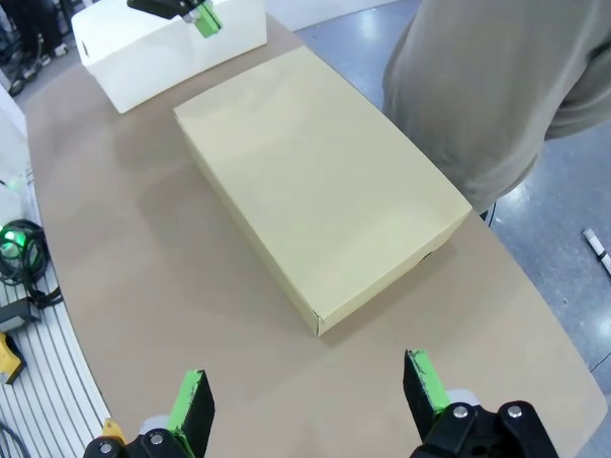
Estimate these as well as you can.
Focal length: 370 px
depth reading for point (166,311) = 48 centimeters.
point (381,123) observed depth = 40 centimeters.
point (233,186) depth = 40 centimeters.
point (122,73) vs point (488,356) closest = Point (488,356).
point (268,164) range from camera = 40 centimeters.
